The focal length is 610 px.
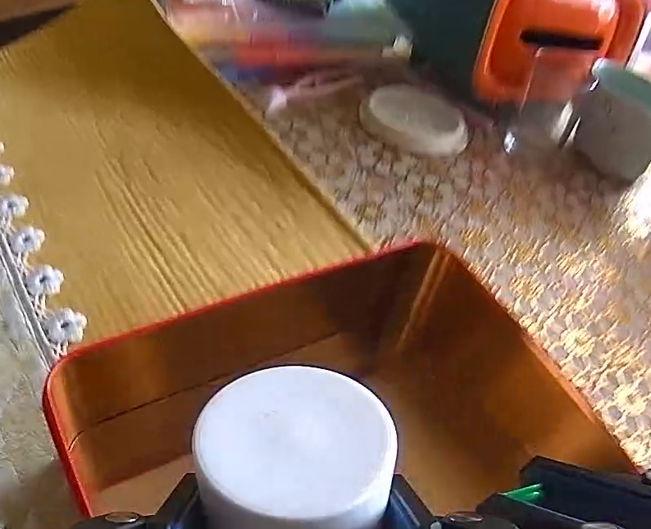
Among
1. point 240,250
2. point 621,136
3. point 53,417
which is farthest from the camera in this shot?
point 621,136

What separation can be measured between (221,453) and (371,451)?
30 millimetres

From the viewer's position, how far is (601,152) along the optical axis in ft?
1.526

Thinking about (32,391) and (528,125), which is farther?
(528,125)

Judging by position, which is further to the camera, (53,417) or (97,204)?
(97,204)

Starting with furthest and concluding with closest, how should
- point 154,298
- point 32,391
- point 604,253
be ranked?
point 604,253
point 154,298
point 32,391

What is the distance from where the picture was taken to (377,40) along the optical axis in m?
0.492

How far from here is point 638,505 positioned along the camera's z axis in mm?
157

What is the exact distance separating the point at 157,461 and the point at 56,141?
25.4cm

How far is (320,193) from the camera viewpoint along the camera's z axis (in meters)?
0.374

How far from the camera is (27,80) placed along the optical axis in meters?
0.438

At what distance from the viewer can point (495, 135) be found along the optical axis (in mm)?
482

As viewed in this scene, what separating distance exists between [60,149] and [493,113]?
33.4cm

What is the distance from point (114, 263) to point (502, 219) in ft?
0.819

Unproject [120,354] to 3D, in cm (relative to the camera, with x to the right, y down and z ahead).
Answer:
(-7.5, 3.2, 21.3)

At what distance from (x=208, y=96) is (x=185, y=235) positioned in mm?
128

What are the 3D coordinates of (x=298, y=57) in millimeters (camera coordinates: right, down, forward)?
(-21, -167, 475)

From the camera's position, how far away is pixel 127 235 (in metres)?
0.336

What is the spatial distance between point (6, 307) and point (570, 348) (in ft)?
1.016

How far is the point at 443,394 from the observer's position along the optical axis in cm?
28.9

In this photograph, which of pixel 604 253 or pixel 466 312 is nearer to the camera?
pixel 466 312

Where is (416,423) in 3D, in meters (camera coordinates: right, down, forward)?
(0.043, 0.074, 0.278)

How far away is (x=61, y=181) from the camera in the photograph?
1.183 feet
